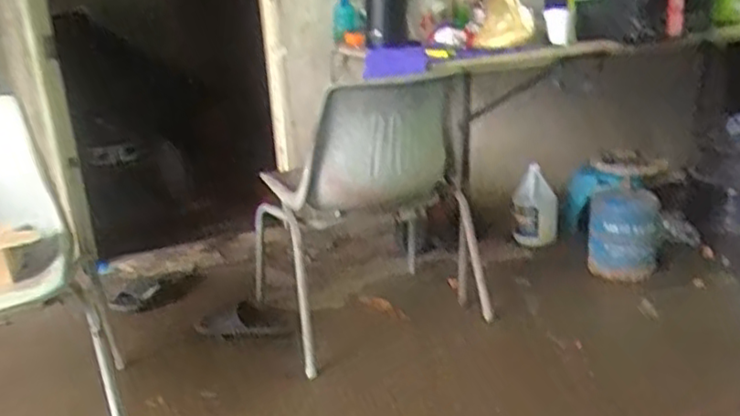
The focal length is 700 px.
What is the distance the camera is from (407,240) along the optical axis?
2267 mm

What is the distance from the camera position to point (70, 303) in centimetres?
239.3

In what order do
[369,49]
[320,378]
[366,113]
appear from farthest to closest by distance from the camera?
[369,49] > [320,378] > [366,113]

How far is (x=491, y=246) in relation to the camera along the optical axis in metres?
2.40

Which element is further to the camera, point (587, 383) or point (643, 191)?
point (643, 191)

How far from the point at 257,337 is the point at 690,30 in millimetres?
1429

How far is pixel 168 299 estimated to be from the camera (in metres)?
2.20

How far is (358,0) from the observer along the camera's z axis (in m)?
2.18

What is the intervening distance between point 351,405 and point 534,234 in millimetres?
1029

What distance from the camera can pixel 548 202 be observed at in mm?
2363

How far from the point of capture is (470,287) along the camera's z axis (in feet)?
6.43

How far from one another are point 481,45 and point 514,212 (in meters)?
0.61

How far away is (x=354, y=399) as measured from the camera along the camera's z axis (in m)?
1.67

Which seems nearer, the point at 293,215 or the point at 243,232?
the point at 293,215

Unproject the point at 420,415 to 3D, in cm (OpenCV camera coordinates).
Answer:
(11.4, 46.8, 158.0)

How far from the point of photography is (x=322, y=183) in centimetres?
165.2

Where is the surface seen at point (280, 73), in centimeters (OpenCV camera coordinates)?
(-28.3, -42.4, 220.4)

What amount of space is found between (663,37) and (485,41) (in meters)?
0.48

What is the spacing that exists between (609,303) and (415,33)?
96.2 centimetres

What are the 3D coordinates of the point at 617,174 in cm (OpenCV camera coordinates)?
(72.3, -9.8, 205.1)

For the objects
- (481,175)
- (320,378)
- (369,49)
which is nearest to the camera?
(320,378)

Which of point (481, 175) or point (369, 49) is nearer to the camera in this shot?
point (369, 49)

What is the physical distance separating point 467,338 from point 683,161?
129.0cm
